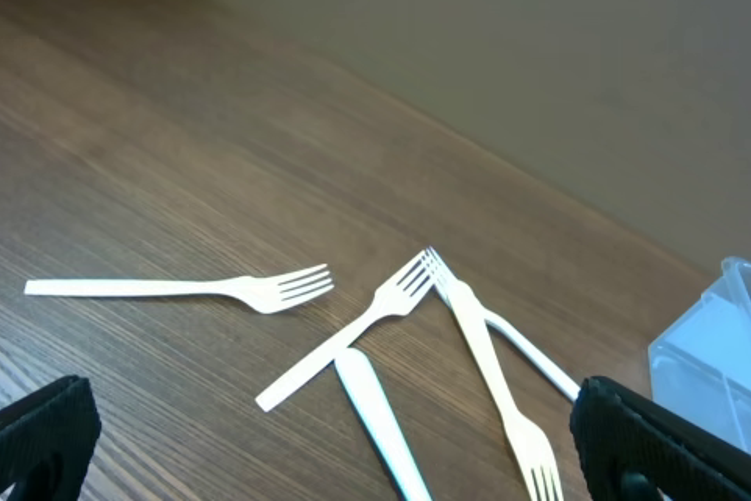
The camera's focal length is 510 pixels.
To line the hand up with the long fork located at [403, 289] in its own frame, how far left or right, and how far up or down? 1.8 in to the right, 5.2 in down.
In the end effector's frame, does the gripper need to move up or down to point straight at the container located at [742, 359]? Down.
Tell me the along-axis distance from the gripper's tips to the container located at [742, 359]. 6.7 in.
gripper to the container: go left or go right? Right.
